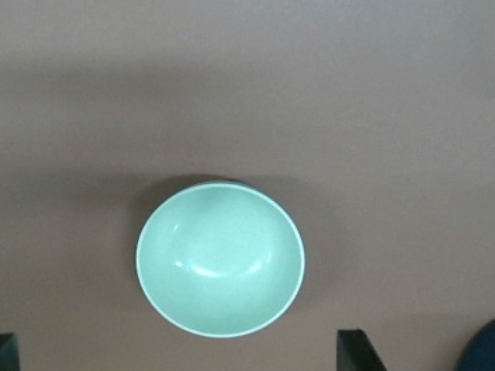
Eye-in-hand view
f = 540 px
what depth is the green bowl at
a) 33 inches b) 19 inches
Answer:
b)
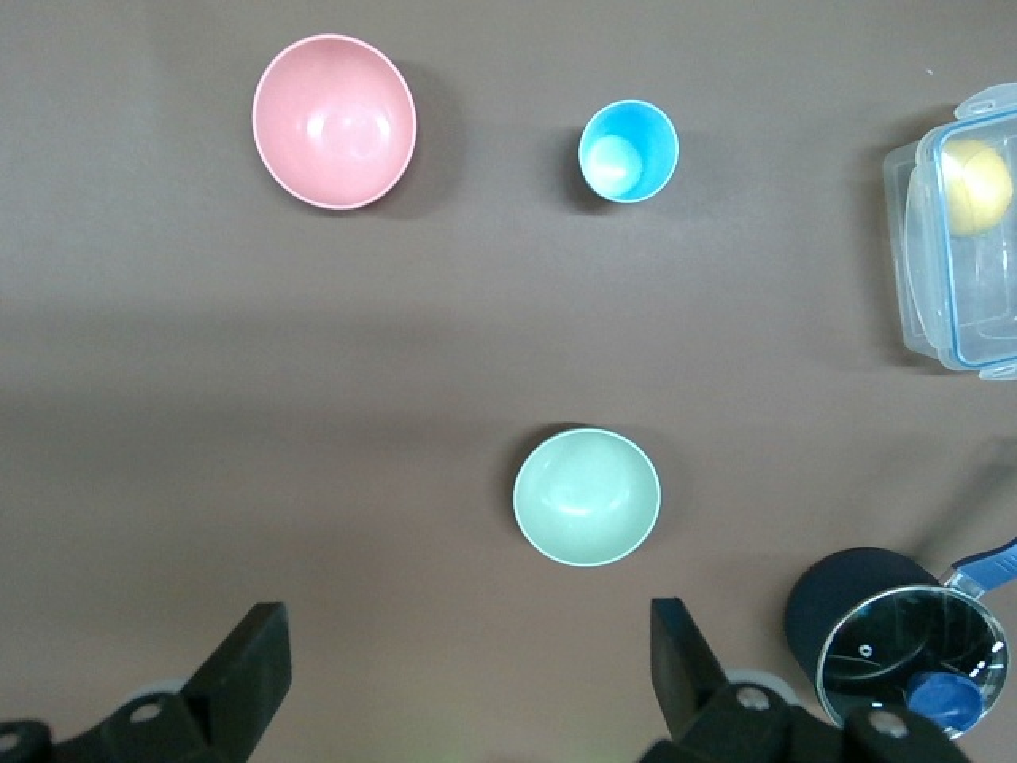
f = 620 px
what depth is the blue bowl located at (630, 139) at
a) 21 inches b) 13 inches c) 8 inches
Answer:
a)
